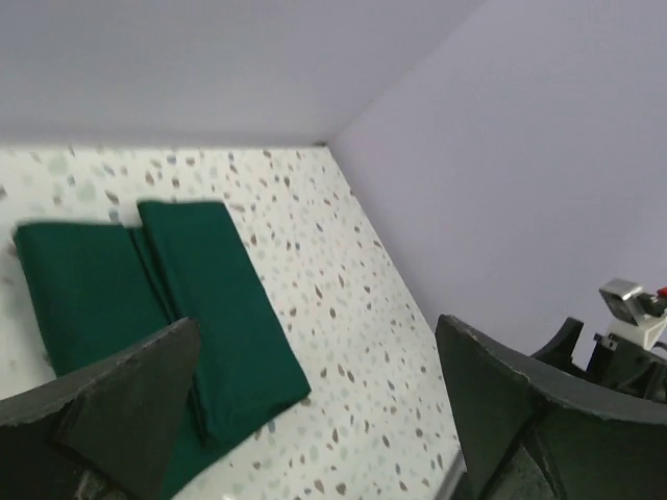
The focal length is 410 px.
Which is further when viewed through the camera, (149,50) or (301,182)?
(301,182)

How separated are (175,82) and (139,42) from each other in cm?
8.7

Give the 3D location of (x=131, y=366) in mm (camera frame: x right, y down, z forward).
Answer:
(-51, 27, 98)

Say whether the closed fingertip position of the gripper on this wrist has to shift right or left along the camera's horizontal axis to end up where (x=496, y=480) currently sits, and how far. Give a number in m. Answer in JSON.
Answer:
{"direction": "right", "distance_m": 0.045}

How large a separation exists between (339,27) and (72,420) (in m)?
0.64

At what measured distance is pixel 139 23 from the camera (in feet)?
1.36

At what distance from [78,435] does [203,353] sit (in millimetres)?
416

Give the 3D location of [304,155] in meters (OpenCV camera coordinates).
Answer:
(-0.078, -0.215, 0.896)

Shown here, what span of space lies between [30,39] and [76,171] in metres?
0.17

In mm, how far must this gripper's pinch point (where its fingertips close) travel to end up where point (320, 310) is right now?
557

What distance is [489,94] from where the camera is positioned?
79.9cm

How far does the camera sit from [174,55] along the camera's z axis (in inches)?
18.88

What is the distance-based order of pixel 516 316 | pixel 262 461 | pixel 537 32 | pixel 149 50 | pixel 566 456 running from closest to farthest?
1. pixel 566 456
2. pixel 149 50
3. pixel 262 461
4. pixel 537 32
5. pixel 516 316

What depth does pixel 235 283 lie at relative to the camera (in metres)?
0.55

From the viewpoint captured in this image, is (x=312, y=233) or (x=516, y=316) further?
(x=516, y=316)

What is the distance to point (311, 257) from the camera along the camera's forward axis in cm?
74.8

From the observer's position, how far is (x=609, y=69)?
0.69 metres

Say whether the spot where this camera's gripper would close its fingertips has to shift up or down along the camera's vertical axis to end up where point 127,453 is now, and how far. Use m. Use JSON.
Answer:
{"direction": "down", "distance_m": 0.023}

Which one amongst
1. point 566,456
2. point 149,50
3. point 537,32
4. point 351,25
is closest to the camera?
point 566,456

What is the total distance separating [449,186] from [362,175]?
21.8 cm

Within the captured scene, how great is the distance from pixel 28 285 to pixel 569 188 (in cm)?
83.6

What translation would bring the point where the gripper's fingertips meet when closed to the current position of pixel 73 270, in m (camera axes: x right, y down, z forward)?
(-0.261, -0.007, 0.257)

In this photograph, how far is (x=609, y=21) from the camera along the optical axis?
67.8 cm

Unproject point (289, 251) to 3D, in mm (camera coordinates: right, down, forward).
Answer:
(-89, -3, 713)

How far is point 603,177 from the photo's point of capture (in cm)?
72.9

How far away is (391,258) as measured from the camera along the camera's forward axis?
0.97 metres
